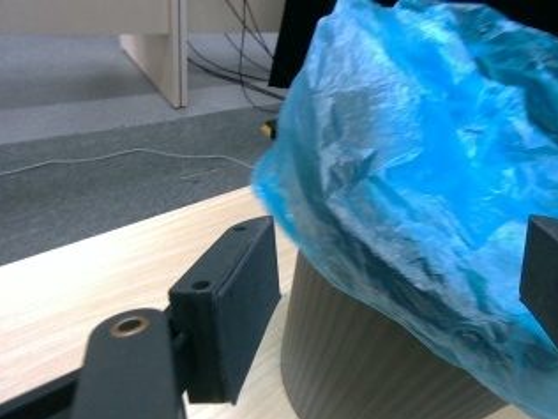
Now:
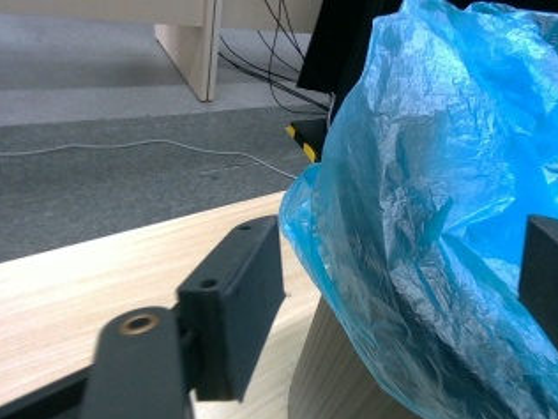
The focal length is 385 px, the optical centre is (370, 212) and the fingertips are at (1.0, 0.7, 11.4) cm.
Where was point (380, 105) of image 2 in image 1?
[318, 85]
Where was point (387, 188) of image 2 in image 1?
[324, 144]
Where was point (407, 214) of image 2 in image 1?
[339, 162]
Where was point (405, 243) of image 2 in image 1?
[338, 180]
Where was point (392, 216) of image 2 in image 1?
[327, 162]
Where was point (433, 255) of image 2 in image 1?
[365, 190]
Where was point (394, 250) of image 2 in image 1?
[329, 185]
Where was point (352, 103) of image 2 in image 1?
[298, 85]
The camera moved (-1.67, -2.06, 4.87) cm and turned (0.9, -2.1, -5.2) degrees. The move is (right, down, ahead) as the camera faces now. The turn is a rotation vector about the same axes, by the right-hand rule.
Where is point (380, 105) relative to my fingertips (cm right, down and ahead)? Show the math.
Same point in image 1: (318, 85)
Lens distortion: small
Corrected for the turn = (318, 85) rotated by (-0.9, 2.1, 5.2) degrees = (344, 89)
Parallax in x = 344 - 380 = -36 px
Pixels from centre = 344 - 370 = -26 px
Depth = (focal length * move right - pixels from centre * move ahead) / parallax = (385 * (-1.67) - (-26) * 4.87) / (-36) = (-642.95 - (-126.62)) / (-36) = -516.33 / (-36) = 14.3 cm
Right of the camera = (x - centre x) * depth / focal length = (380 - 370) * 14.3 / 385 = 0.4 cm
Down from the camera = (y - centre y) * depth / focal length = (105 - 212) * 14.3 / 385 = -4.0 cm
From the fingertips = (right, down, depth) - fingertips = (0.4, -4.0, 14.3) - (1.0, 0.7, 11.4) = (-0.6, -4.7, 2.9) cm
Is that point where the fingertips would close? no
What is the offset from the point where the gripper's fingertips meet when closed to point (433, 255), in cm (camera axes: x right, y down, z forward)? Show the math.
Same point in image 1: (365, 190)
Lens distortion: small
Corrected for the turn = (365, 190) rotated by (-0.9, 2.1, 5.2) degrees = (381, 196)
Parallax in y = 196 - 255 = -59 px
Pixels from centre = 196 - 212 = -16 px
Depth = (focal length * move down - pixels from centre * move ahead) / parallax = (385 * (-2.06) - (-16) * 4.87) / (-59) = (-793.1 - (-77.92)) / (-59) = -715.18 / (-59) = 12.1 cm
Right of the camera = (x - centre x) * depth / focal length = (433 - 370) * 12.1 / 385 = 2.0 cm
Down from the camera = (y - centre y) * depth / focal length = (255 - 212) * 12.1 / 385 = 1.4 cm
From the fingertips = (right, down, depth) - fingertips = (2.0, 1.4, 12.1) - (1.0, 0.7, 11.4) = (1.0, 0.7, 0.7) cm
Is that point where the fingertips would close? maybe
